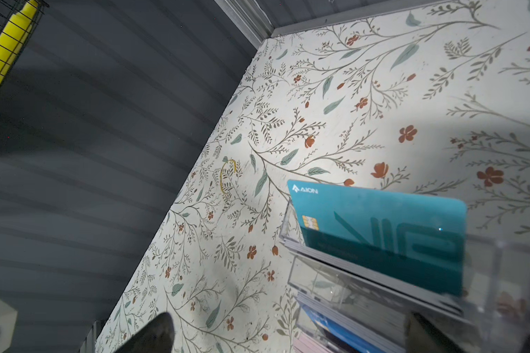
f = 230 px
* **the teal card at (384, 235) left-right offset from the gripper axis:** 0.044 meters right
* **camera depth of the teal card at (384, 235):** 0.107 meters
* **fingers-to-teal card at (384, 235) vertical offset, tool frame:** 0.023 meters up
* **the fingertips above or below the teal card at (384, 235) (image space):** below
